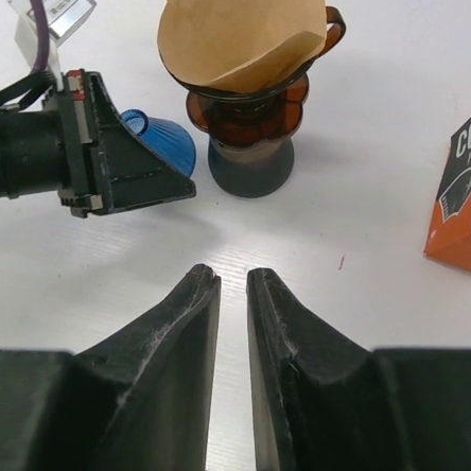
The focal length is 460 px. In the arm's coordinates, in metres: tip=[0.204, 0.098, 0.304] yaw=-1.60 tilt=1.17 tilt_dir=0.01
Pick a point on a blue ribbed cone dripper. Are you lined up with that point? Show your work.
Blue ribbed cone dripper: at (162, 134)
Where the gripper would land if it went straight down: (263, 324)
Offset right in the picture ~ -0.095 m
Offset up in the picture ~ 0.177 m
Picture right, in the arm's axes = (cos(yaw), sin(yaw)) = (cos(-1.60), sin(-1.60)) = (-0.029, -1.000)
Picture up, in the arm's axes = (-sin(yaw), cos(yaw)) = (1.000, -0.029)
Move = offset right * picture right + offset up * picture up = -0.095 * (-0.029, -1.000) + 0.177 * (1.000, -0.029) = (0.180, 0.090) m
Target = tip + move = (0.204, 0.098) + (0.180, 0.090) = (0.384, 0.188) m
Distance to move = sqrt(0.180**2 + 0.090**2) = 0.201 m
Lined up (within 0.02 m)? 0.201 >= 0.02, so no
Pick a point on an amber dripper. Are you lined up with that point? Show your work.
Amber dripper: at (250, 121)
Where the gripper would land if it went straight down: (263, 324)
Offset right in the picture ~ -0.003 m
Offset up in the picture ~ 0.135 m
Picture right, in the arm's axes = (cos(yaw), sin(yaw)) = (cos(-1.60), sin(-1.60)) = (-0.029, -1.000)
Picture up, in the arm's axes = (-sin(yaw), cos(yaw)) = (1.000, -0.029)
Move = offset right * picture right + offset up * picture up = -0.003 * (-0.029, -1.000) + 0.135 * (1.000, -0.029) = (0.135, -0.001) m
Target = tip + move = (0.204, 0.098) + (0.135, -0.001) = (0.339, 0.097) m
Distance to move = sqrt(0.135**2 + (-0.001)**2) = 0.135 m
Lined up (within 0.02 m)? 0.135 >= 0.02, so no
